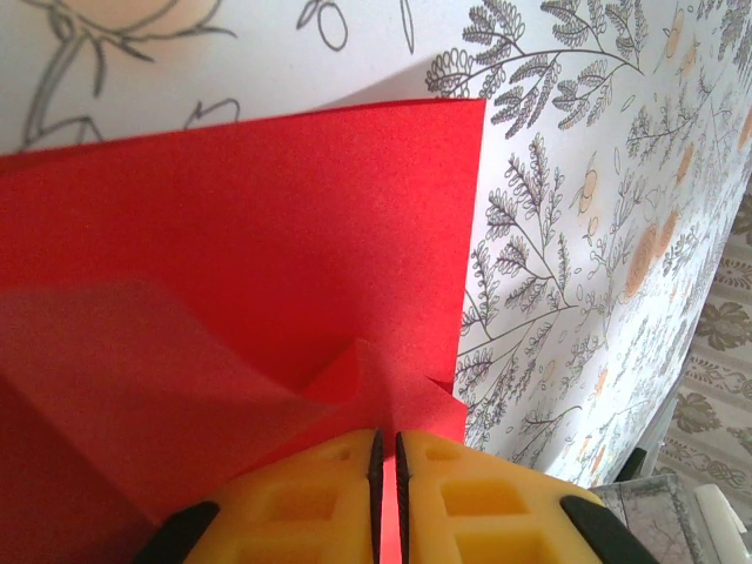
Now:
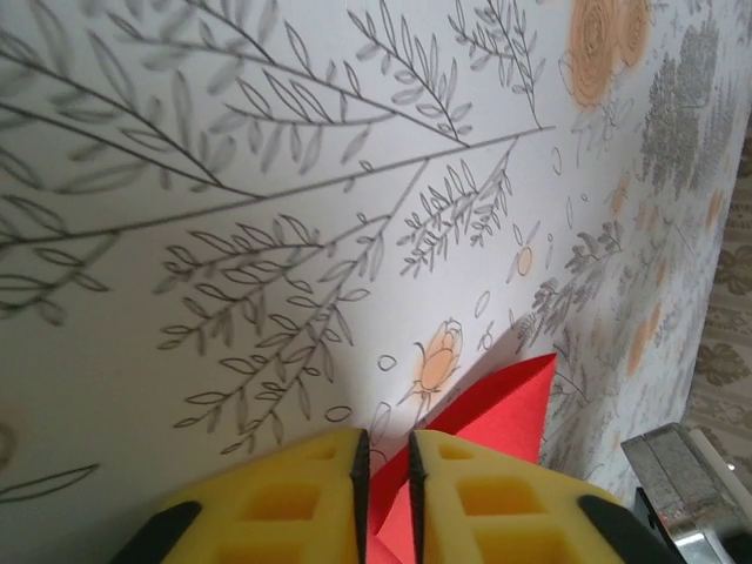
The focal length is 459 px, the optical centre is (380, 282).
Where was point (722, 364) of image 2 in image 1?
[727, 327]
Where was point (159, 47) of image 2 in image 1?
out of view
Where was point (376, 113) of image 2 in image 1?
out of view
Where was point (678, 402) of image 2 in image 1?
[675, 360]
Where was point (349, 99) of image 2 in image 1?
out of view
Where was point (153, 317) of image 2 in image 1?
out of view
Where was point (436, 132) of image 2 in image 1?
out of view
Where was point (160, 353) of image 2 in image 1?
out of view
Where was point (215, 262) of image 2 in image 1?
out of view
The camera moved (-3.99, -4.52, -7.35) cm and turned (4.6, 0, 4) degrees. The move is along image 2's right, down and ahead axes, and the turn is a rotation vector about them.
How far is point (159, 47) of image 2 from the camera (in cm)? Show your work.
Same point in image 1: out of view, so can't triangulate
Depth ≈ 5.4 cm
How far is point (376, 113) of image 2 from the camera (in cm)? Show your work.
Same point in image 1: out of view, so can't triangulate
Depth ≈ 8.3 cm
